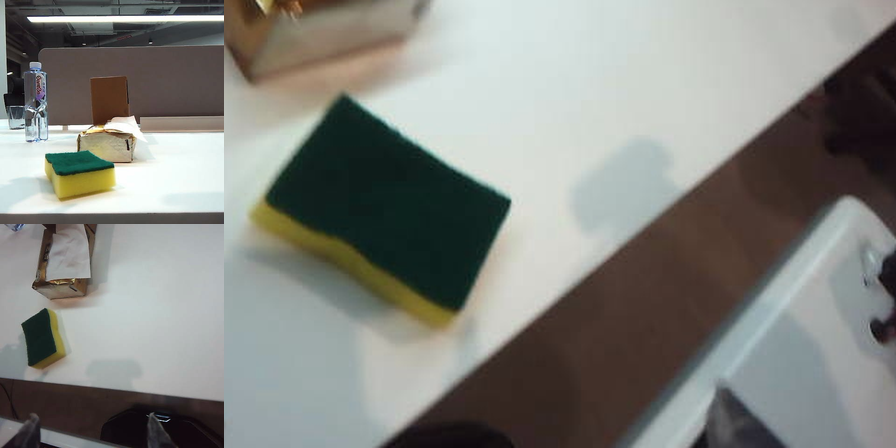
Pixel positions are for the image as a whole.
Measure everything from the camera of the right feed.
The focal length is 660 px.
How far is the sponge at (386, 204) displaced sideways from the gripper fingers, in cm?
5.5 centimeters to the left to line up with the sponge at (386, 204).

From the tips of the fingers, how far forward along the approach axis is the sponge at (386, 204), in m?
0.185 meters.

